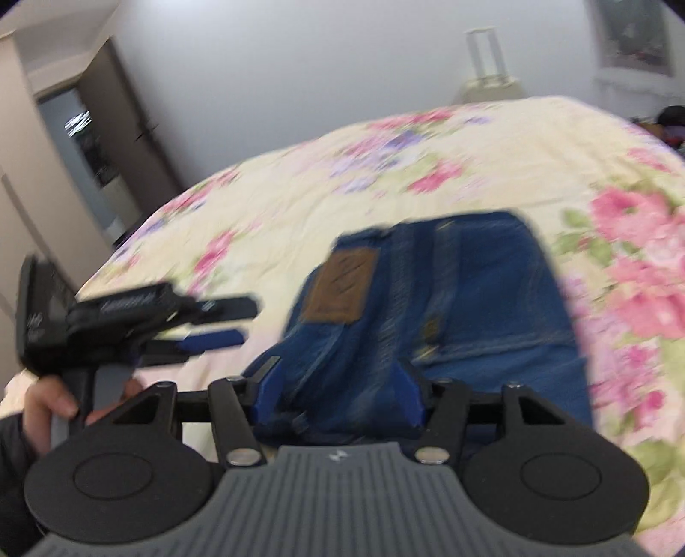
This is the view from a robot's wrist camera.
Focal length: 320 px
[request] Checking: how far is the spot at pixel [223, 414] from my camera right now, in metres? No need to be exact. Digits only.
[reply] 0.07
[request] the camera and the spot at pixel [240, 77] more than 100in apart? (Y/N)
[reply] N.
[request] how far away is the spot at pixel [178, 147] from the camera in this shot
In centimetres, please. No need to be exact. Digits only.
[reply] 229
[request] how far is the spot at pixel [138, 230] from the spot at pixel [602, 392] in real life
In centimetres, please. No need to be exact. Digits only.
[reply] 129
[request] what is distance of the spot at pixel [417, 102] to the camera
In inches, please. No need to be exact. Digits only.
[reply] 68
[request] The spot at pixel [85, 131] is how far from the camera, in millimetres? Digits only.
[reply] 3193
